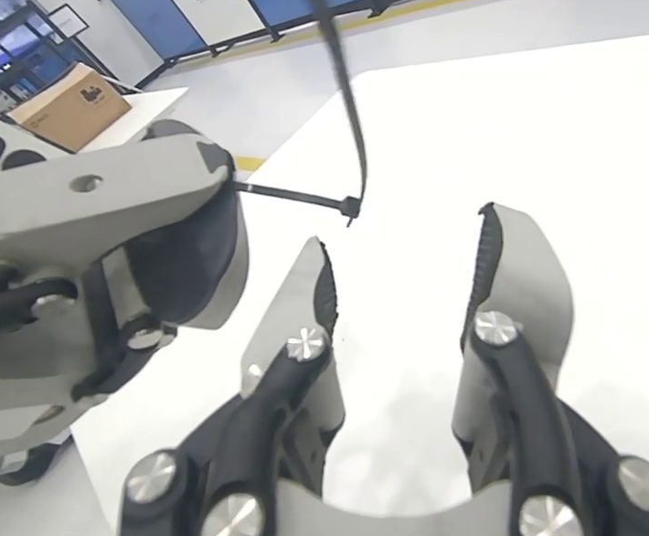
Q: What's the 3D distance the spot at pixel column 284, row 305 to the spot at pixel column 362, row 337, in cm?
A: The distance is about 21.6 cm.
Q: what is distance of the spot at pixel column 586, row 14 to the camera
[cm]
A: 140.6 cm.
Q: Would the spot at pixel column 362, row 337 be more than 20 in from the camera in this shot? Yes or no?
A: no
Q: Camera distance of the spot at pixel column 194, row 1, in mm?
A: Looks like 3925 mm.
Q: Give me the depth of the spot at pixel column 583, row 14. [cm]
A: The spot at pixel column 583, row 14 sits about 141.8 cm away.
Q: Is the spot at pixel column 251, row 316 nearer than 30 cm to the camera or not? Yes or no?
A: no
